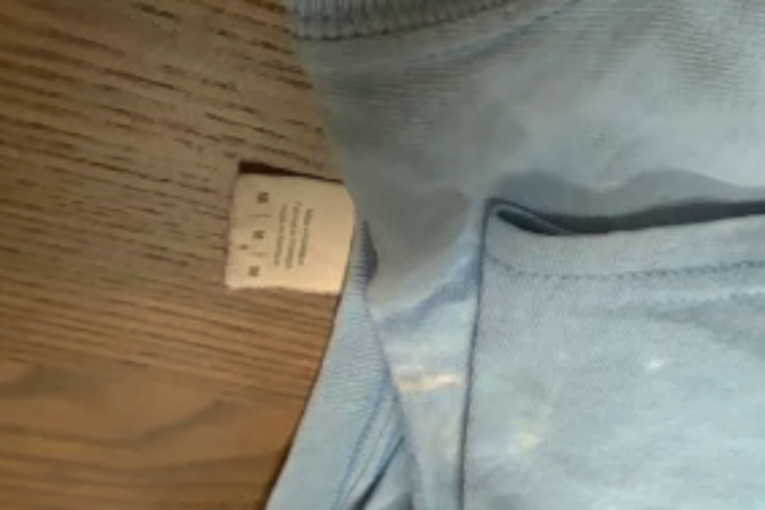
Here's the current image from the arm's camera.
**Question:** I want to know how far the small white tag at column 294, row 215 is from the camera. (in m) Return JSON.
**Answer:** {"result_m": 0.166}

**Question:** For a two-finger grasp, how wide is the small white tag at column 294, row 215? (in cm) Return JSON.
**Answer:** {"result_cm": 2.2}

